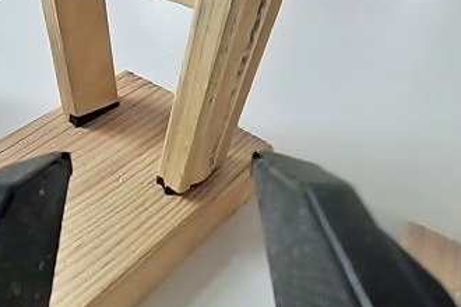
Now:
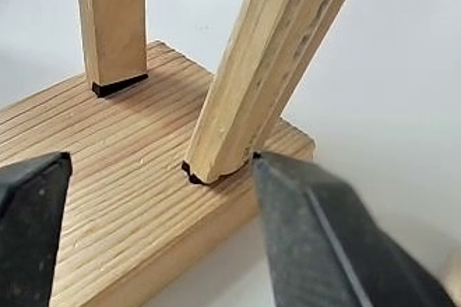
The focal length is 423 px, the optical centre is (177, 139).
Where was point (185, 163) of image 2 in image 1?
[159, 178]
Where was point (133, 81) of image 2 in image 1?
[106, 109]
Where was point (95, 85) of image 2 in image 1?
[72, 116]
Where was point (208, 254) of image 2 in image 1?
[188, 258]
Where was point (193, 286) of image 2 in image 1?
[177, 288]
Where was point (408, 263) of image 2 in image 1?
on the gripper
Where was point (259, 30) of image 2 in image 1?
[205, 55]
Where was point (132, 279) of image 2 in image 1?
[120, 285]
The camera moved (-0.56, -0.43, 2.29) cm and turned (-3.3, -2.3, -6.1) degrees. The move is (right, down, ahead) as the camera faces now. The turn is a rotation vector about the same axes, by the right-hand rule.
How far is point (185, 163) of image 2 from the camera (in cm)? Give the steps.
In image 1: (159, 178)
Lens distortion: small
Without the rotation = (159, 178) rotated by (3.3, 2.3, 6.1) degrees = (173, 152)
Shift in x = 173 - 185 = -12 px
Pixels from centre = 173 - 177 = -4 px
Depth = (focal length × move right - pixels from centre × move ahead) / shift = (423 × (-0.56) - (-4) × 2.29) / (-12) = (-236.88 - (-9.16)) / (-12) = -227.72 / (-12) = 19.0 cm
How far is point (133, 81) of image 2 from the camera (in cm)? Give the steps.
In image 1: (106, 109)
Lens distortion: small
Without the rotation = (106, 109) rotated by (3.3, 2.3, 6.1) degrees = (128, 78)
Shift in x = 128 - 133 = -5 px, too small to triangulate
Estimated depth ≈ 24.7 cm
